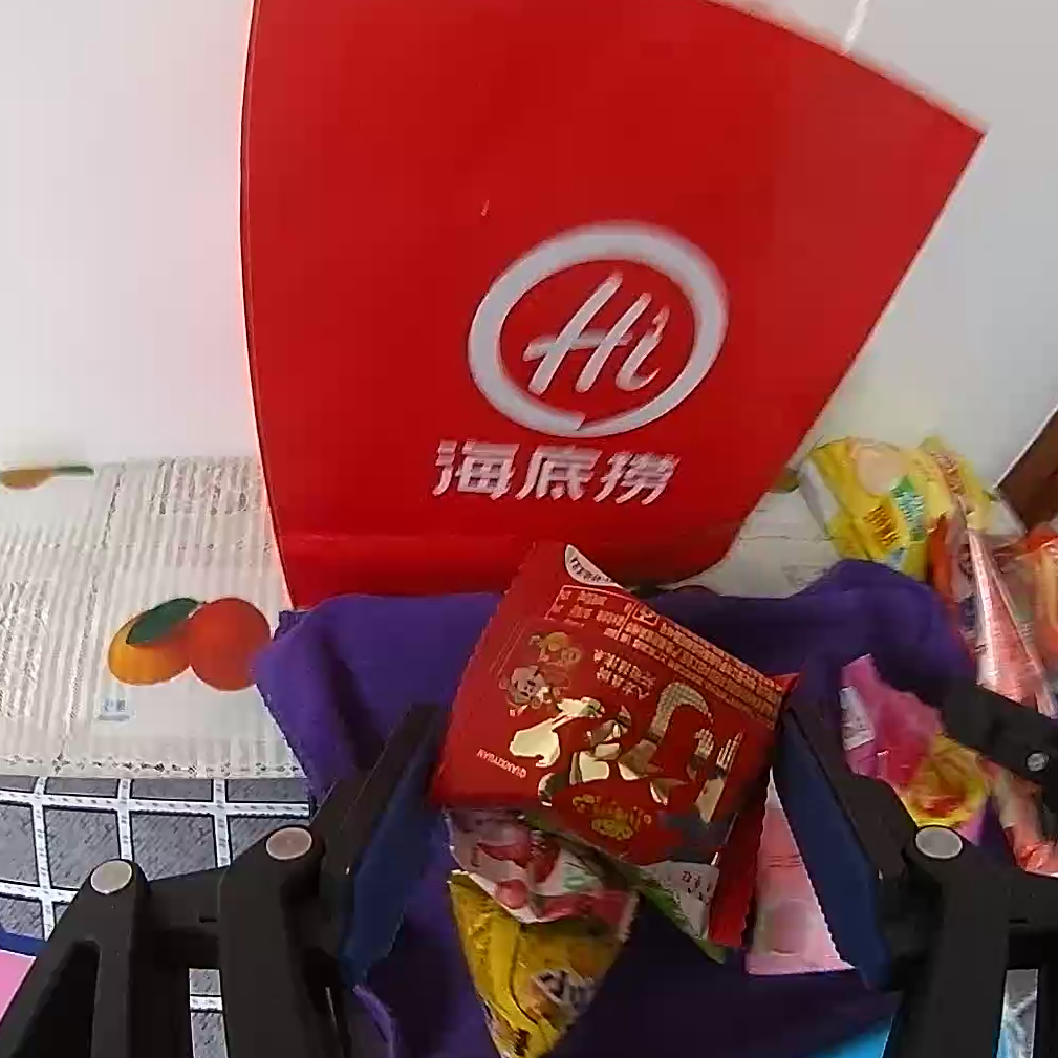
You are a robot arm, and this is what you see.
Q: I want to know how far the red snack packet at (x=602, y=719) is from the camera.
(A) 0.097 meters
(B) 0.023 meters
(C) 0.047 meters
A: A
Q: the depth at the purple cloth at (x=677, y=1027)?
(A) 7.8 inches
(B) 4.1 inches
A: A
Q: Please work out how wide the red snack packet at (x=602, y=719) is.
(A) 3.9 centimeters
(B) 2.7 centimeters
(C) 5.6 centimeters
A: C
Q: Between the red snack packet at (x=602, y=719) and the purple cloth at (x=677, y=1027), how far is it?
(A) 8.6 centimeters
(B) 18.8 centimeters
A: B
